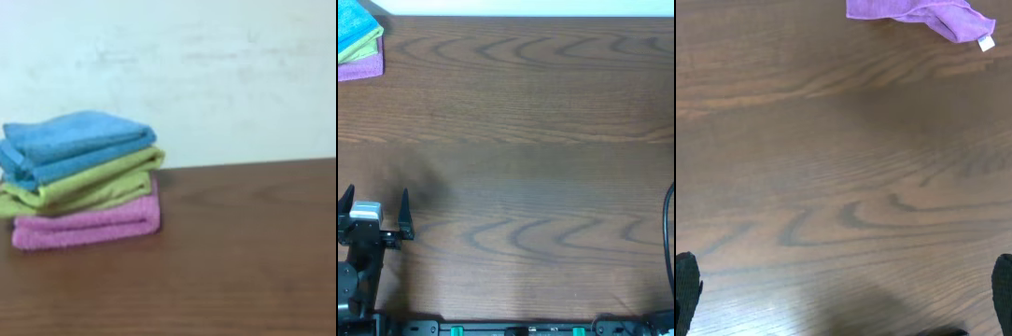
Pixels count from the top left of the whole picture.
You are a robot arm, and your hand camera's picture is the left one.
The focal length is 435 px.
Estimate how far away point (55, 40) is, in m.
0.59
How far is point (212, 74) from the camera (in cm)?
61.1
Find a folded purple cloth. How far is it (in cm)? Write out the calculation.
Position in the image: (84, 226)
Edges: (14, 245), (159, 204)
Size in pixels = √((159 − 14)² + (245 − 204)²) = 151 px
Real size ≈ 15.7 cm
Distance = focal length × real size ÷ size in pixels = 435 × 15.7 ÷ 151 = 45.2 cm
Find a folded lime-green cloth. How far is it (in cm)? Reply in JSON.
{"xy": [79, 183], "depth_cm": 45.8}
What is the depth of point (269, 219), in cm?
49.0
